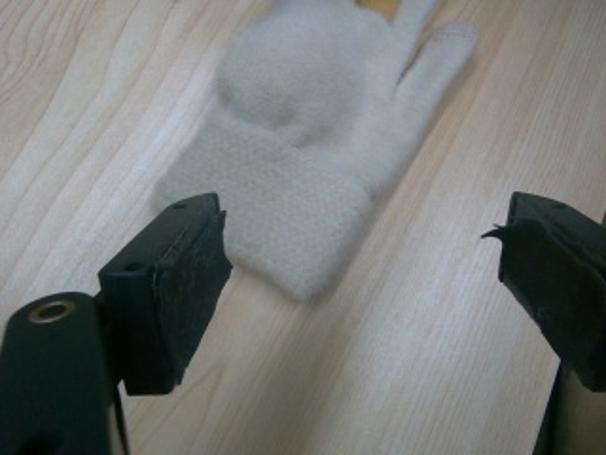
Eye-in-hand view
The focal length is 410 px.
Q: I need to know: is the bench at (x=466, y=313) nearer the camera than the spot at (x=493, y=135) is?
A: Yes
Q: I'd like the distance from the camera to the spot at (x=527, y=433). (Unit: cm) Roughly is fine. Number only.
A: 15
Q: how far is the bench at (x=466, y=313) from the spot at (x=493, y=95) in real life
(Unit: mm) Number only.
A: 113
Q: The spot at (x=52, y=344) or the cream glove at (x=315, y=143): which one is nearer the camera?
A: spot at (x=52, y=344)
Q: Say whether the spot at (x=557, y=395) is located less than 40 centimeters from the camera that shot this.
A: Yes
